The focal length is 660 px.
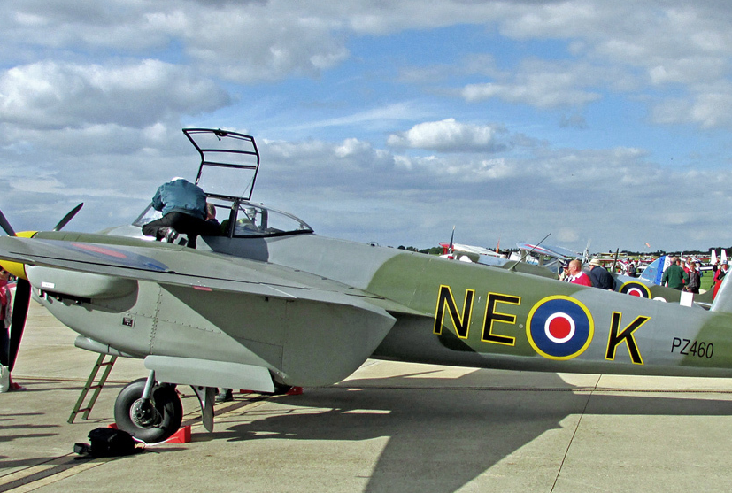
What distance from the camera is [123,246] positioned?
6.66 metres

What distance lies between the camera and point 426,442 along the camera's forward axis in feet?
20.7

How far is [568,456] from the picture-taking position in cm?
575

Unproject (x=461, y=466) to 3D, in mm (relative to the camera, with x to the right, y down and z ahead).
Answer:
(820, 1881, 5524)

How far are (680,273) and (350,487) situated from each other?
16755mm

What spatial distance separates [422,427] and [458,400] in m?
1.50

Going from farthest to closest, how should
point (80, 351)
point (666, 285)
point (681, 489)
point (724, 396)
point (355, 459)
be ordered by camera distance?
point (666, 285) > point (80, 351) > point (724, 396) > point (355, 459) > point (681, 489)

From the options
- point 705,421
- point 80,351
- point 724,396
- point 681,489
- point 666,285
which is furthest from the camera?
point 666,285

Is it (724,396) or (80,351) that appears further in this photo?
(80,351)

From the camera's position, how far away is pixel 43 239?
703 cm

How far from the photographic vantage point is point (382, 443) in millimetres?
6302

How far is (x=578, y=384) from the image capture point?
30.7 feet

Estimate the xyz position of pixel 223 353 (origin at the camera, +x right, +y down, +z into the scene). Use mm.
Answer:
(-1350, 1026, 6336)

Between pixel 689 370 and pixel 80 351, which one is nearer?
pixel 689 370

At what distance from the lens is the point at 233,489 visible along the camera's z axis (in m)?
5.04

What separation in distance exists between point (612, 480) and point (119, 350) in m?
4.66

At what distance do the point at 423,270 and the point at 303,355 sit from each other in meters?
1.70

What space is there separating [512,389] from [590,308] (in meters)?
2.64

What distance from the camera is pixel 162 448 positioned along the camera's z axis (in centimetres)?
623

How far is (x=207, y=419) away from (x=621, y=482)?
3.78 m

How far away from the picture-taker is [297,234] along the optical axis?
7.64 meters

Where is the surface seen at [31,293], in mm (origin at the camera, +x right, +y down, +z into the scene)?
(-3482, 499, 7101)

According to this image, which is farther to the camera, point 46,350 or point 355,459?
point 46,350
